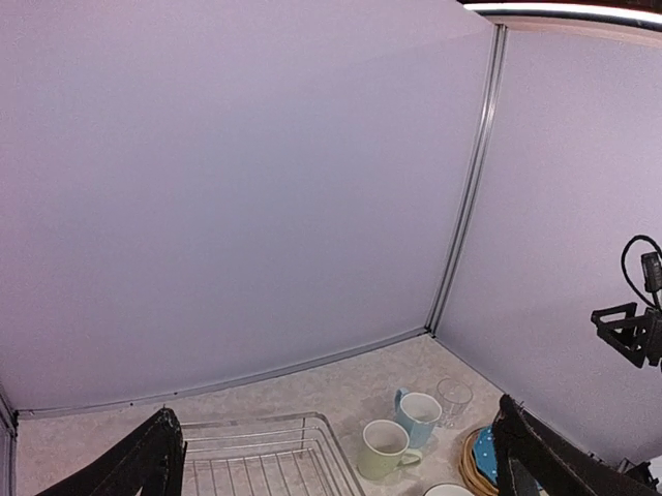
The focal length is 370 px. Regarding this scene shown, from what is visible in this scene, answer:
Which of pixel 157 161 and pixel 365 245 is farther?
pixel 365 245

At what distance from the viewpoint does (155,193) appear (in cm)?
53.9

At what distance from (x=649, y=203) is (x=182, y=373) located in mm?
1071

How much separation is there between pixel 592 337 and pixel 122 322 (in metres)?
1.02

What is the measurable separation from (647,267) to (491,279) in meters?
0.60

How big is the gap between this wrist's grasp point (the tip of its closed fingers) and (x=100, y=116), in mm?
544

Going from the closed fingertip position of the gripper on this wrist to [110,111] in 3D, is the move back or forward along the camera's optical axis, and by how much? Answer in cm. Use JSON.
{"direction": "forward", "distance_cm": 35.0}

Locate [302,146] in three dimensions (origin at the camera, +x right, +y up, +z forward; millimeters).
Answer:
(-54, 189, 655)

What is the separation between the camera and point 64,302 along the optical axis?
506 millimetres

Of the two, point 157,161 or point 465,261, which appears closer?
point 157,161

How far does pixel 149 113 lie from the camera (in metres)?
0.48

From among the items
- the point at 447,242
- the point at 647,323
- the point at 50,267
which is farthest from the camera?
the point at 447,242

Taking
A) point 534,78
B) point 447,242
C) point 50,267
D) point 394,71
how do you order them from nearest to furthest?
point 50,267
point 394,71
point 534,78
point 447,242

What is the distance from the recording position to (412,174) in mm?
840

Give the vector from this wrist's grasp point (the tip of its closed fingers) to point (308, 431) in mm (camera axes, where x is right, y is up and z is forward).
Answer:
(-48, -316, 578)

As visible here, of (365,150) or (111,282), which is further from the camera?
(365,150)

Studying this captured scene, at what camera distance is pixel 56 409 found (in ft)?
1.80

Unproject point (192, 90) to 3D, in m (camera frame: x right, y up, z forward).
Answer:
(-0.216, 0.247, 0.505)

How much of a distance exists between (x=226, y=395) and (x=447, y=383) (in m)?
0.52

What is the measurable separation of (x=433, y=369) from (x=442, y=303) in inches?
10.07

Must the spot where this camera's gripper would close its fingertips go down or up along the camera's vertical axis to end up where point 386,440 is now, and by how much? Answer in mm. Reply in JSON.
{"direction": "down", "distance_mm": 304}

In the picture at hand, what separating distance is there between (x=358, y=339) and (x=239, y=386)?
35.9cm

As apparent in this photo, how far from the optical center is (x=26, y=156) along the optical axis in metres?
0.39

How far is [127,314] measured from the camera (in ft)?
1.92

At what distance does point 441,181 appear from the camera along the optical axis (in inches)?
35.76

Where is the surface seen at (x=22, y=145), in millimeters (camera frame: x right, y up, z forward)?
(-449, 151, 381)

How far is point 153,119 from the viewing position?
48.9cm
